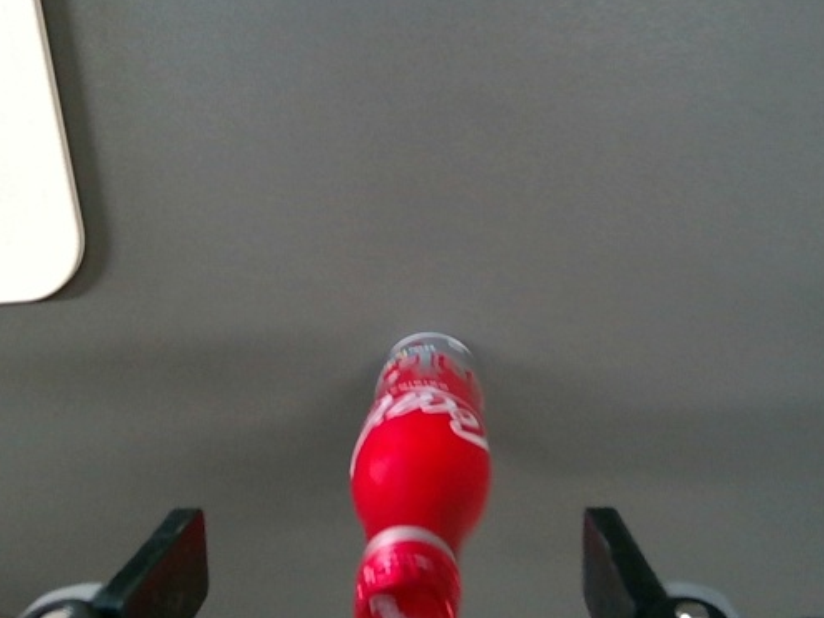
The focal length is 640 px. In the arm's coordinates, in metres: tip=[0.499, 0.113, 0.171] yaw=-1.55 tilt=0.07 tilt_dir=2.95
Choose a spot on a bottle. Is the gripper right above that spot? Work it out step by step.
Bottle: at (422, 457)
Going straight down, the gripper lands at: (398, 445)
Gap right in the picture ≈ 0.007 m
Gap up in the picture ≈ -0.002 m
Picture right, in the arm's axes = (cos(yaw), sin(yaw)) = (cos(-1.55), sin(-1.55)) = (0.021, -1.000)
Picture up, in the arm's axes = (-sin(yaw), cos(yaw)) = (1.000, 0.021)
Move = gap right · picture right + gap up · picture up = 0.007 · (0.021, -1.000) + (-0.002) · (1.000, 0.021) = (-0.002, -0.007) m
Target = tip + move = (0.499, 0.113) + (-0.002, -0.007) = (0.497, 0.106) m
Length of the move = √((-0.002)² + (-0.007)²) = 0.007 m
Lined up (within 0.02 m)? 0.007 < 0.02, so yes
